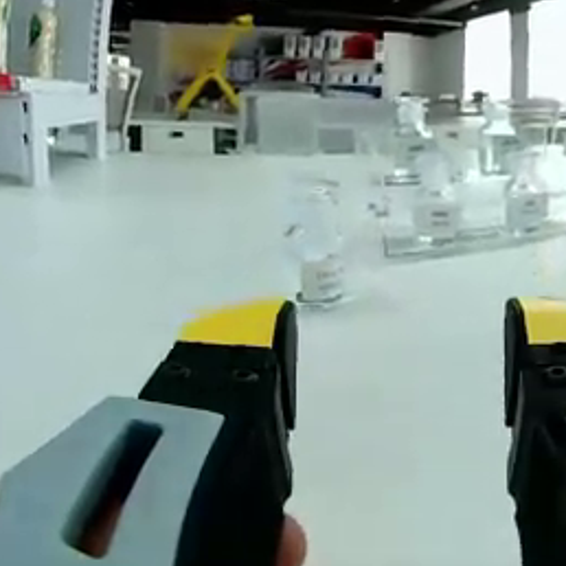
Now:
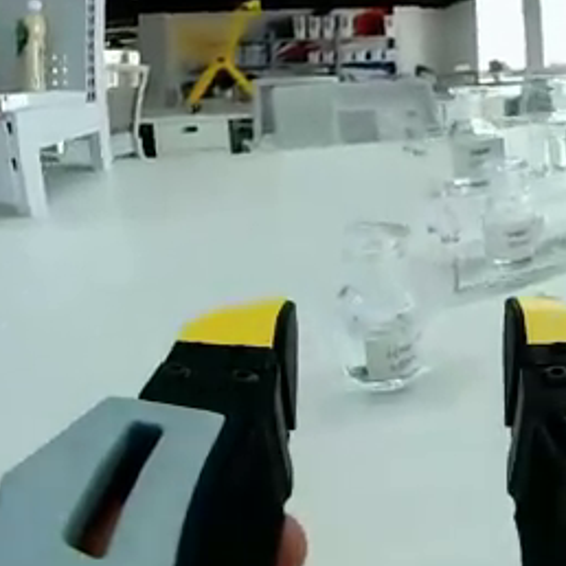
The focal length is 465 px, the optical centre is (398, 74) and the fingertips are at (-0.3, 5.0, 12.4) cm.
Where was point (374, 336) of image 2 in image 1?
[307, 265]
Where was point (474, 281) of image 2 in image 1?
[402, 251]
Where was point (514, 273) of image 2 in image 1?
[435, 248]
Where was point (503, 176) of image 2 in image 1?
[434, 171]
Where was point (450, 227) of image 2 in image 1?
[384, 206]
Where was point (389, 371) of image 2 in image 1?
[318, 292]
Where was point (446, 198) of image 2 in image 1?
[385, 186]
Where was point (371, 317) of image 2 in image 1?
[309, 255]
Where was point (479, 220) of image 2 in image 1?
[411, 206]
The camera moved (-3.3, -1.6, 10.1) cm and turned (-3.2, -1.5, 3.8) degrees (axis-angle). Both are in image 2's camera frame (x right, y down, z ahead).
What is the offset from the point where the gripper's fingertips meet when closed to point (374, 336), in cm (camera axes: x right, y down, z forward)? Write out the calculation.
In image 1: (307, 265)
Lens distortion: too large to triangulate
Estimated depth ~ 20.9 cm
Right of the camera ~ -1.2 cm
Down from the camera ~ 13.3 cm
From the fingertips = (right, down, depth) - fingertips = (-1.2, 13.3, 20.9) - (-0.3, 5.0, 12.4) = (-0.9, 8.3, 8.5) cm
Between the fingers? no
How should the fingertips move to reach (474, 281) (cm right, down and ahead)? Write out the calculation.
In image 1: (402, 251)
Lens distortion: too large to triangulate
Estimated depth ~ 32.9 cm
Right of the camera ~ 5.9 cm
Down from the camera ~ 15.9 cm
From the fingertips = (right, down, depth) - fingertips = (5.9, 15.9, 32.9) - (-0.3, 5.0, 12.4) = (6.2, 10.9, 20.5) cm
Between the fingers? no
